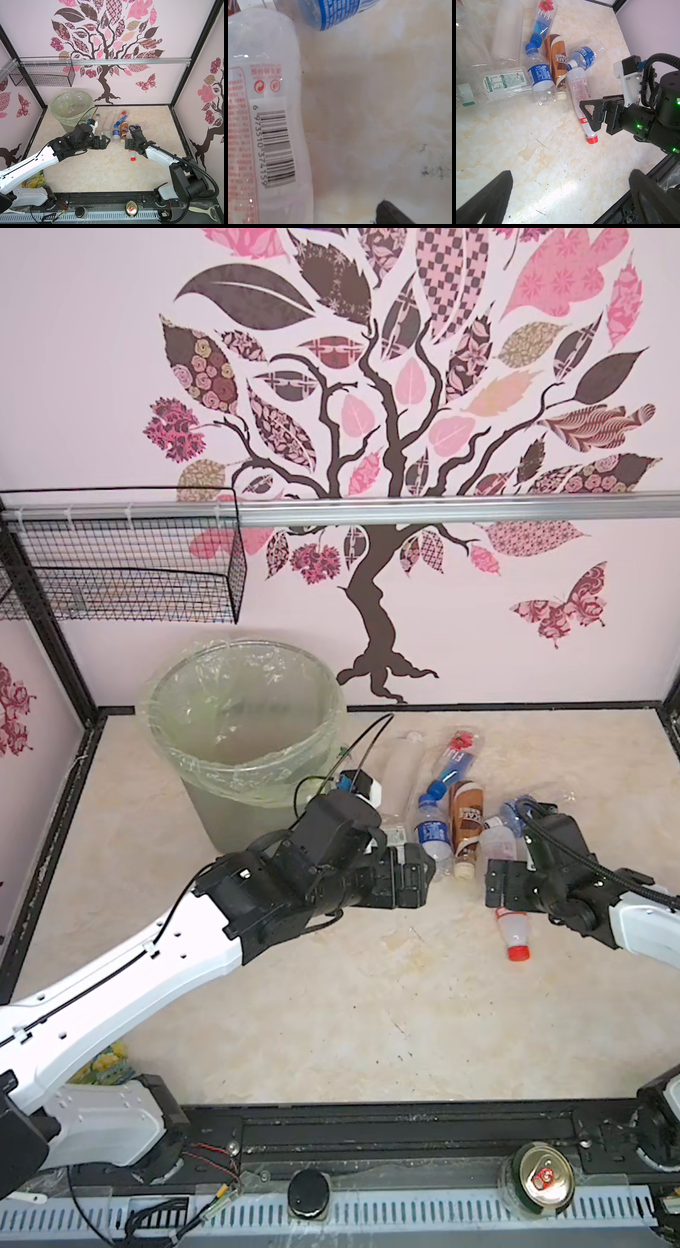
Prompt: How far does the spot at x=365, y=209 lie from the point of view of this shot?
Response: 158 mm

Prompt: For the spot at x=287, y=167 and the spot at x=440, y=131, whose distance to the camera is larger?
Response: The spot at x=440, y=131

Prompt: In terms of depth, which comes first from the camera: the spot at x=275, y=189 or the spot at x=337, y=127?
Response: The spot at x=275, y=189

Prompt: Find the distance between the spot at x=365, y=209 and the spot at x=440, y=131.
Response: 73 mm

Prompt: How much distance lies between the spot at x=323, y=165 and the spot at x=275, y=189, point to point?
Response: 59 mm

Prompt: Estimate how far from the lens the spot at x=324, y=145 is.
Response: 157 mm

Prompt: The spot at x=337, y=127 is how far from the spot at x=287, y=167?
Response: 63 mm

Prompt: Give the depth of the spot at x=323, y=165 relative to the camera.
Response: 156 mm

